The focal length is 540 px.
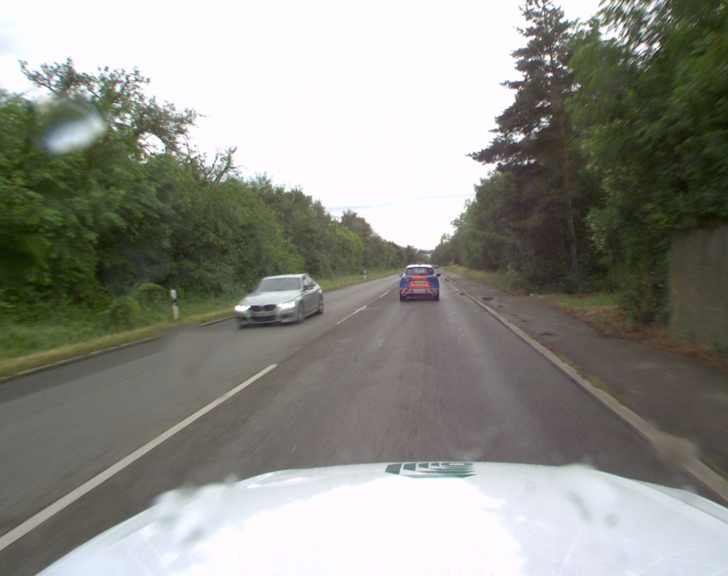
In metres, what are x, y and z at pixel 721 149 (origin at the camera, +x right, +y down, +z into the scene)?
(4.34, -1.65, 5.95)

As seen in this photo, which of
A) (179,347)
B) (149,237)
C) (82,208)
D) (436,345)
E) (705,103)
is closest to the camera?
(705,103)

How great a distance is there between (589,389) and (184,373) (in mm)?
6022

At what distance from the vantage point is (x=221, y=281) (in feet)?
90.2

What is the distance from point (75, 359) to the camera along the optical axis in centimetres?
1101

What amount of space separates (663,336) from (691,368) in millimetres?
2310

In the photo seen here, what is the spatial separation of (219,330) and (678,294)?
1152 centimetres

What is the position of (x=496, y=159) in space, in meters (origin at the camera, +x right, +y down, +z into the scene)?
(5.35, -5.03, 20.54)

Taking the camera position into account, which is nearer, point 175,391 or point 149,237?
point 175,391

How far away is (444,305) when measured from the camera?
1933 cm

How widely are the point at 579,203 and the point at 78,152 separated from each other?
62.8ft

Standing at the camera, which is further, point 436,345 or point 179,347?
point 179,347

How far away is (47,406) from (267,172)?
185 feet

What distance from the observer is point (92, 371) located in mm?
9723

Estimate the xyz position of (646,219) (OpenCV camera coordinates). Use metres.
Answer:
(4.87, -1.15, 8.62)

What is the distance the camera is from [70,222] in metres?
16.9

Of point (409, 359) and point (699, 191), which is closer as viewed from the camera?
point (699, 191)

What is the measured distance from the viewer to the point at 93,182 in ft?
60.0

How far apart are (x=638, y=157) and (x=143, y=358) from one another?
10.1m

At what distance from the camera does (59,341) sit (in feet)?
45.1

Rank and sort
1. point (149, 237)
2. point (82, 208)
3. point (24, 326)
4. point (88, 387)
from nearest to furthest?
point (88, 387) → point (24, 326) → point (82, 208) → point (149, 237)

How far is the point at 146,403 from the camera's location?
22.3ft

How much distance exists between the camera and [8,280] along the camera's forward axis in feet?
53.2
